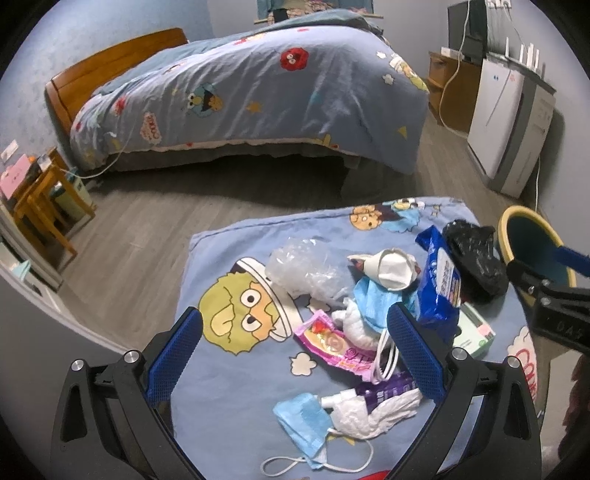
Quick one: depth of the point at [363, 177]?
Roughly 66.5cm.
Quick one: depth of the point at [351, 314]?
Roughly 22.9cm.
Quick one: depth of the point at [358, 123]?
Roughly 49.6cm.
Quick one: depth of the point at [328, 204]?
Roughly 72.7cm.
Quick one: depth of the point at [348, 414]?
Roughly 17.4cm.
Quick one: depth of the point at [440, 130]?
Roughly 106.5cm.
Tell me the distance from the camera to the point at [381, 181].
Roughly 67.9cm.
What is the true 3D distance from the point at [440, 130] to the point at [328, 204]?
Roughly 103.3cm.
